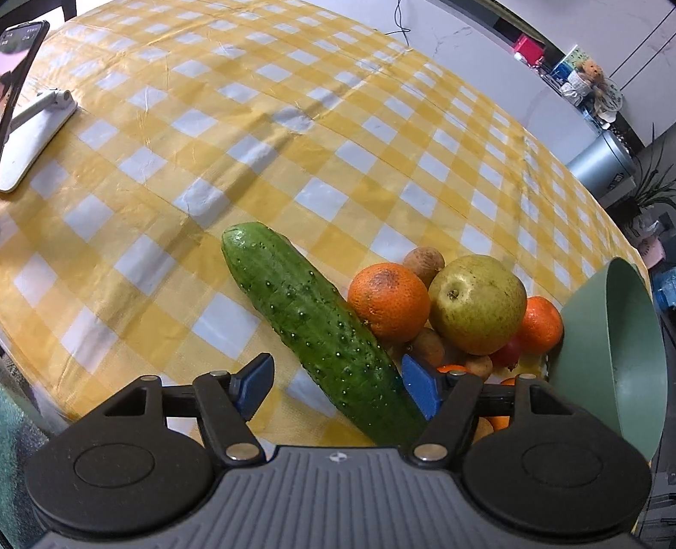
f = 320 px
Prompt: which of the spot at 371,442 and the spot at 382,168 does the camera see from farther away
Options: the spot at 371,442 | the spot at 382,168
Response: the spot at 382,168

Prompt: The spot at 266,295 to the cucumber at pixel 310,322, how far?
Response: 26mm

Prompt: Tell me whether the spot at 229,107 is closer to the camera than the cucumber at pixel 310,322.
Options: No | Yes
Response: No

Prompt: Straight-line distance, the spot at 229,107 to the spot at 501,37?
Options: 1742mm | 5193mm | 2507mm | 3608mm
Response: 1742mm

Prompt: What depth does the camera see the spot at 266,295 at?
Options: 275mm | 152mm | 497mm
Response: 152mm

Prompt: Which has the larger depth value, the spot at 501,37 or the spot at 102,181?
Options: the spot at 501,37 | the spot at 102,181
Response: the spot at 501,37

Prompt: How much distance separates the camera from the spot at 441,316?
Options: 284mm | 173mm | 467mm
Response: 173mm

